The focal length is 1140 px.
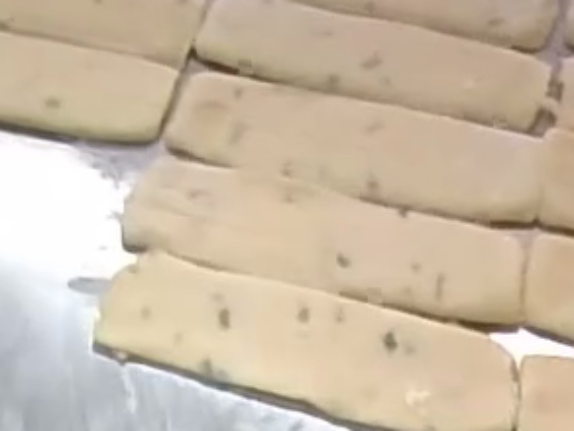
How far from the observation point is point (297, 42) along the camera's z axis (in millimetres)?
622

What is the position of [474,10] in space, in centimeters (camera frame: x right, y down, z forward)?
(10.3, -11.2, 62.6)

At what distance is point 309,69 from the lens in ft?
2.015

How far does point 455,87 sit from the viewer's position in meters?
0.597

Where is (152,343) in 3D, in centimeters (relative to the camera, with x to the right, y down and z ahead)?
(-6.3, 6.0, 53.5)

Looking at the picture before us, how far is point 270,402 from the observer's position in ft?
1.711

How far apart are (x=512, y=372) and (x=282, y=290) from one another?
11.2 cm

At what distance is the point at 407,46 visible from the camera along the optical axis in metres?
0.610

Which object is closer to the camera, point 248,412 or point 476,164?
point 248,412

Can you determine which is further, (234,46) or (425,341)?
(234,46)

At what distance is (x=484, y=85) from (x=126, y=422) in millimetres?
251

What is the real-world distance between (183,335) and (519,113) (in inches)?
8.41

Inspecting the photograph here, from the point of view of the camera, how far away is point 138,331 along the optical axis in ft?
1.758

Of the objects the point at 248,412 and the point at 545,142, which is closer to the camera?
the point at 248,412

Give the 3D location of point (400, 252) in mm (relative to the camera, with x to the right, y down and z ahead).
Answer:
(54, 18, 552)

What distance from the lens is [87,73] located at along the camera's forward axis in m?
0.614

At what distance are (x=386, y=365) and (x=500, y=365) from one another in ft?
0.170

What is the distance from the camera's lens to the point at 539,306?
53.9 centimetres

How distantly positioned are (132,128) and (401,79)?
14.4cm

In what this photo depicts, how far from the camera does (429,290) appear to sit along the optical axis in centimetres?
54.2
